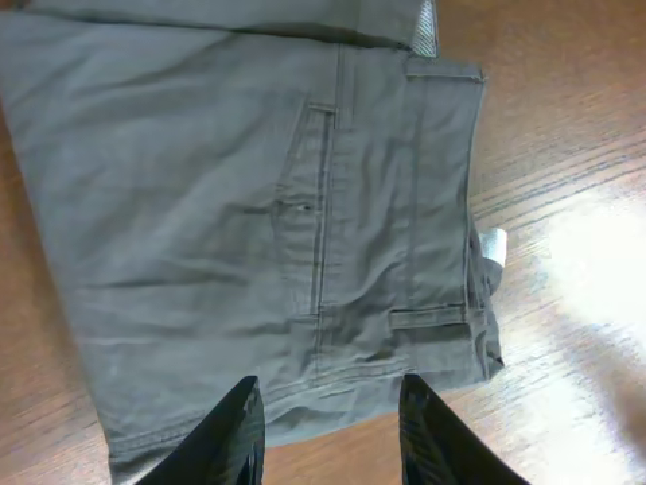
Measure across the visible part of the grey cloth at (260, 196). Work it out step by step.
Actual span: about 27.2 cm
Endpoints: (44, 248), (470, 147)
Apparent span = sqrt((470 - 44)^2 + (248 - 147)^2) = 438 px
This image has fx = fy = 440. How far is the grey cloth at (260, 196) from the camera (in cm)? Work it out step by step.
Depth = focal length * actual span / apparent span = 440 * 27.2 / 438 = 27.3 cm
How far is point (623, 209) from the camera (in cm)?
33.8
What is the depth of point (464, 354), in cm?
29.1
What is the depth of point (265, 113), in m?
0.273
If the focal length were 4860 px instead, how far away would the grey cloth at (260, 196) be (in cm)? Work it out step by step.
Depth = focal length * actual span / apparent span = 4860 * 27.2 / 438 = 301.8 cm
